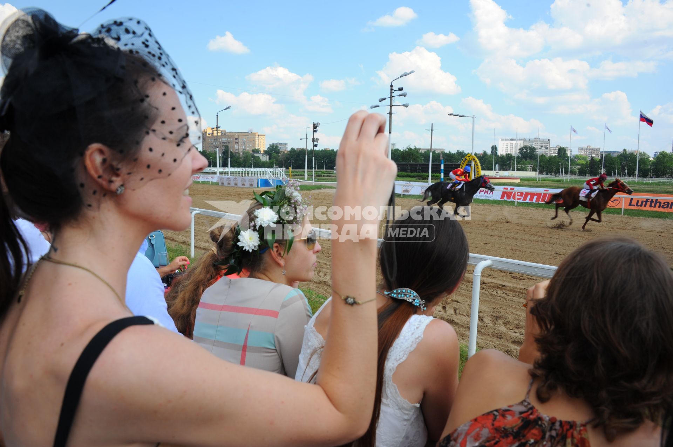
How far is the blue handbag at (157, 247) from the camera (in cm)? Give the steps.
Edges: (151, 232), (159, 267)
Actual size ≈ 32.1 cm
Apparent size = √((159 − 151)² + (267 − 232)²) = 36 px
Focal length ≈ 450 px
Distance = focal length × actual size / apparent size = 450 × 32.1 / 36 = 401.2 cm
